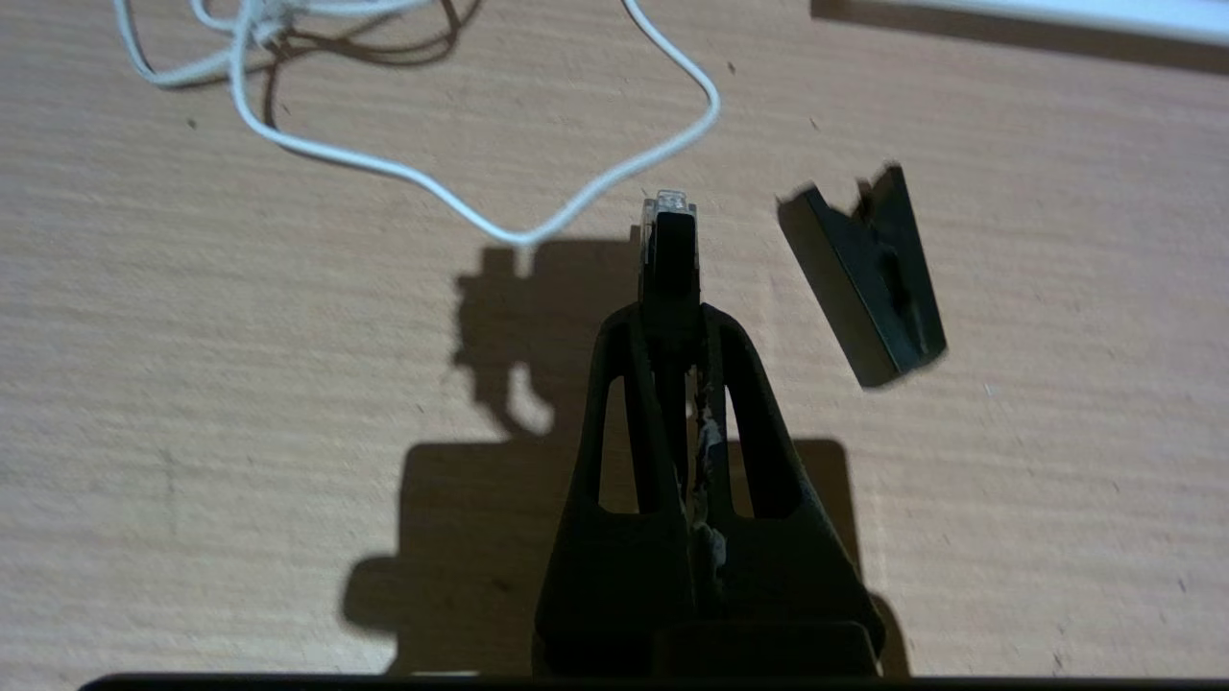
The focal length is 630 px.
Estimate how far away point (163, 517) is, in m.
0.146
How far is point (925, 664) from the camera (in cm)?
15.3
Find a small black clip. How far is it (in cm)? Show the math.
Position in the image: (859, 255)
Edge pixels: (846, 215), (890, 380)
Size in pixels = √((890 − 846)² + (380 − 215)²) = 171 px
True size ≈ 4.3 cm
Depth = focal length × true size ÷ size in pixels = 630 × 4.3 ÷ 171 = 15.8 cm
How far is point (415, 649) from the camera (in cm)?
13.9
